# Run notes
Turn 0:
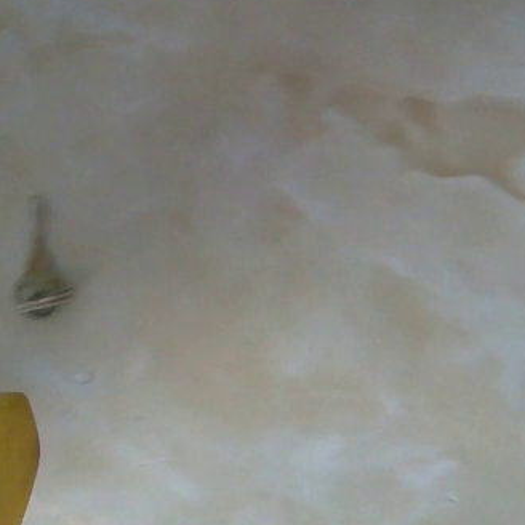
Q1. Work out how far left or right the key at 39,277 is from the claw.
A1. left 3.0 in

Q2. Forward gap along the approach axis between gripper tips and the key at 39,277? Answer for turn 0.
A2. around 3.2 in

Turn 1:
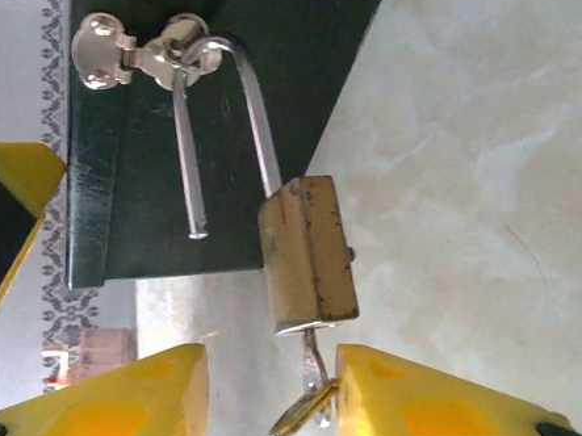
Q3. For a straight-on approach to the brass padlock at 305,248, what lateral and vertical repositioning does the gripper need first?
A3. right 0.2 in, up 0.9 in

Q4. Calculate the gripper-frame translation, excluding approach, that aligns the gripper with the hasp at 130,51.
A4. left 1.4 in, up 1.7 in

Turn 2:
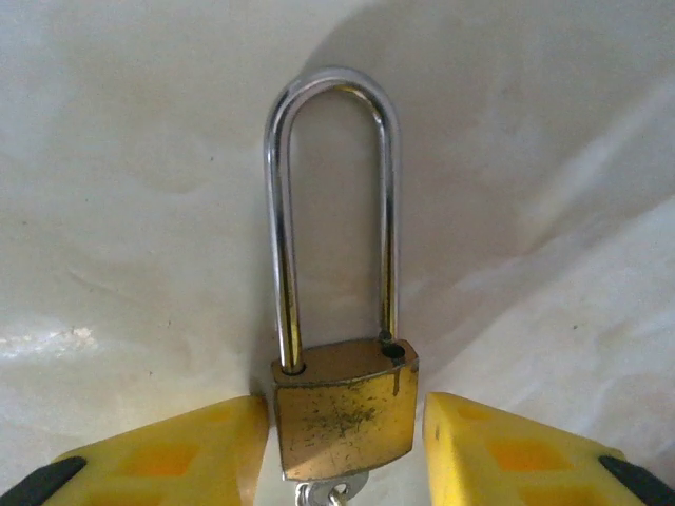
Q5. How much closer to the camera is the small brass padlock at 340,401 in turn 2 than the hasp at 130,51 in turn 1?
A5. 2.1 in

